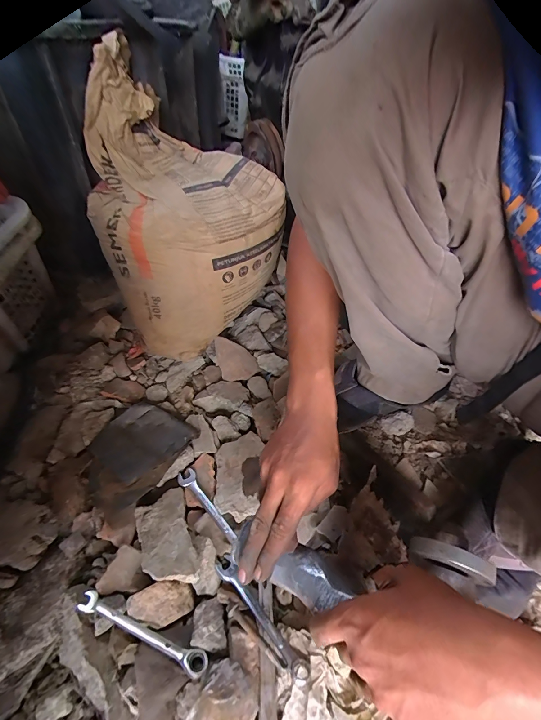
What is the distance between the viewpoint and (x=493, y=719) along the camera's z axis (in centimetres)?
16.3

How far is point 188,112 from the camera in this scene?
25.56 inches

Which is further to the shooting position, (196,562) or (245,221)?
(245,221)

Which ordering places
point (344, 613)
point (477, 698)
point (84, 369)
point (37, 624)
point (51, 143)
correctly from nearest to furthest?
point (477, 698), point (344, 613), point (37, 624), point (51, 143), point (84, 369)

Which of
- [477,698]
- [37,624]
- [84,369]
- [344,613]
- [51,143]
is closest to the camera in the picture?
[477,698]

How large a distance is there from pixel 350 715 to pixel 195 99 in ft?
3.175

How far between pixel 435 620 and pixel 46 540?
41.7 centimetres

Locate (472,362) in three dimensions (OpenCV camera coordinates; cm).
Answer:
(23.2, 0.2, 37.3)

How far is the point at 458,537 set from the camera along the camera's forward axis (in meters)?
0.315

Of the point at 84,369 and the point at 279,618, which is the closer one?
the point at 279,618

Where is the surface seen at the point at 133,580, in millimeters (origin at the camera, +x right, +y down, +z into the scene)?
(-162, 262, 386)

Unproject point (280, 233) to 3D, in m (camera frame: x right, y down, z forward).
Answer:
(0.016, -0.206, 0.528)

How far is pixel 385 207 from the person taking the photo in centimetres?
20.0

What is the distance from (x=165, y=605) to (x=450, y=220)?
1.501 ft

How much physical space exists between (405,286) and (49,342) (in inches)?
23.53

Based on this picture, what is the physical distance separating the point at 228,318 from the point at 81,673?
46.6cm

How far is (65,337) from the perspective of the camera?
593 mm

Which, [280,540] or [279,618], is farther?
[279,618]

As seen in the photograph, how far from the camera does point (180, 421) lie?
511mm

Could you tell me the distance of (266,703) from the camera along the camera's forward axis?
314mm

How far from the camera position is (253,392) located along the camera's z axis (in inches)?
21.87

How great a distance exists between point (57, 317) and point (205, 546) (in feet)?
1.567

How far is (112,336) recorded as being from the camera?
60.3 cm
